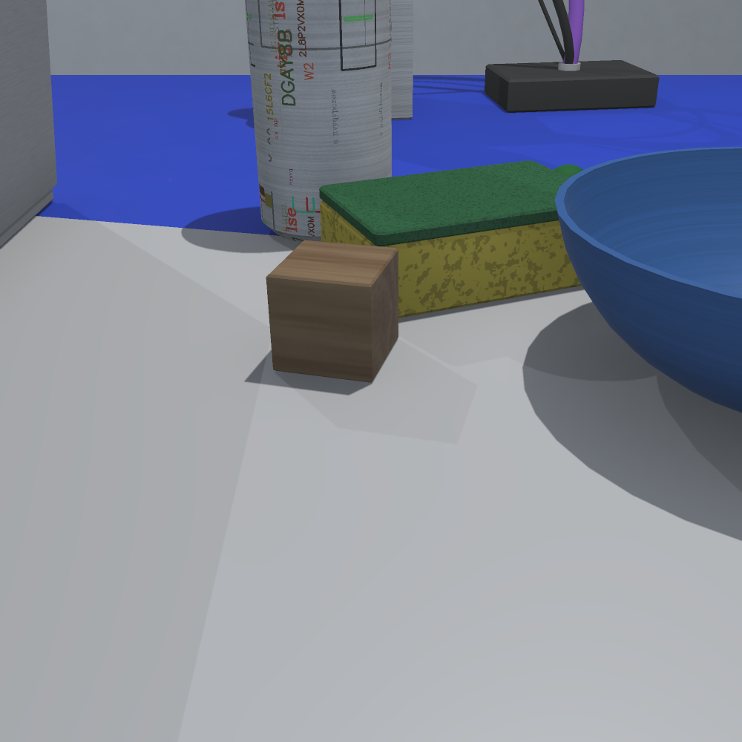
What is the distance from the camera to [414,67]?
2.817 meters

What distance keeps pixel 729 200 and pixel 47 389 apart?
0.938ft

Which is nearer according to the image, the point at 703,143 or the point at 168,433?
the point at 168,433

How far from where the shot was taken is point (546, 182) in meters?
0.398

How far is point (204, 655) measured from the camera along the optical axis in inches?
7.83

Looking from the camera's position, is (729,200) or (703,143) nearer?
(729,200)

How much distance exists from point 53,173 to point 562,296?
31.3 cm

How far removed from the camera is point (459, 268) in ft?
1.180

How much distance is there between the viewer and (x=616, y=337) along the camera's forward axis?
0.343 meters

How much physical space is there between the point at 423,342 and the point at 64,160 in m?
0.381

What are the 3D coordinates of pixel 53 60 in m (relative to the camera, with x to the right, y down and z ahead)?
(-0.967, -0.945, 2.625)

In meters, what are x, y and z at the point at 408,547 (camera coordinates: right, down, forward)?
(0.010, 0.047, 0.231)

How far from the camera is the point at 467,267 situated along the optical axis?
361 millimetres

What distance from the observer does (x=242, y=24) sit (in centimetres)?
266.8

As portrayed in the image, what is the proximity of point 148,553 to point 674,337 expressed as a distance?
0.527ft

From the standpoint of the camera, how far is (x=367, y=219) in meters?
0.355

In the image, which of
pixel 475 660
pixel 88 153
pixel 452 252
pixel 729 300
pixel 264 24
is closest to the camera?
pixel 475 660
